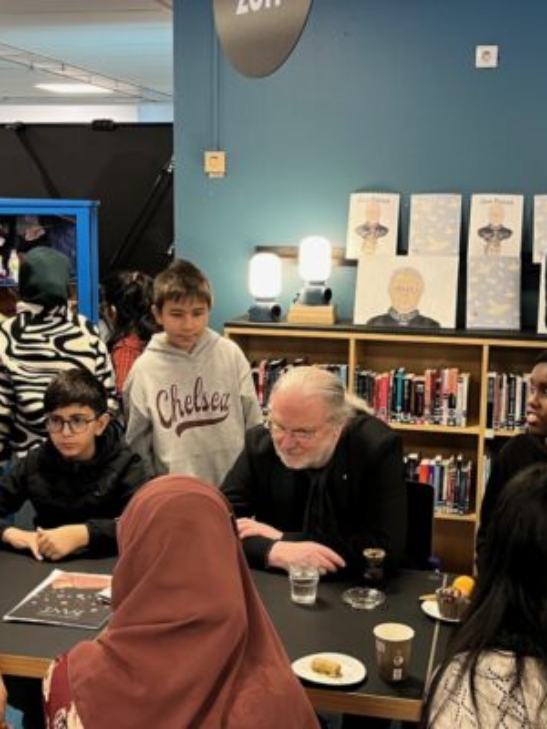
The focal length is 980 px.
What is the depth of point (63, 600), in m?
2.227
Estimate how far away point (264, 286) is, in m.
4.742
